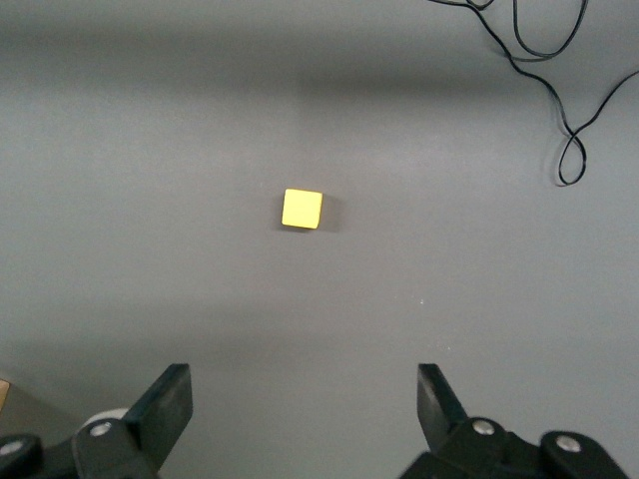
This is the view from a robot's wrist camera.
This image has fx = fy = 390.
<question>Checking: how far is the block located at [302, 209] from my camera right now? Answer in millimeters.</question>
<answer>Roughly 545 mm.</answer>
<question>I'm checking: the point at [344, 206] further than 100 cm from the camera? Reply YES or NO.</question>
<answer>NO.</answer>
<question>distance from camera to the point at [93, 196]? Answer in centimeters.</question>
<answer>Roughly 60.2 cm.</answer>
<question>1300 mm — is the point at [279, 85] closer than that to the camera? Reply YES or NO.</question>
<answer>YES.</answer>
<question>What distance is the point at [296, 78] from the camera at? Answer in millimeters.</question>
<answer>Roughly 571 mm.</answer>
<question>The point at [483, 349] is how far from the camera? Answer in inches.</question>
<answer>Roughly 23.7 in.</answer>
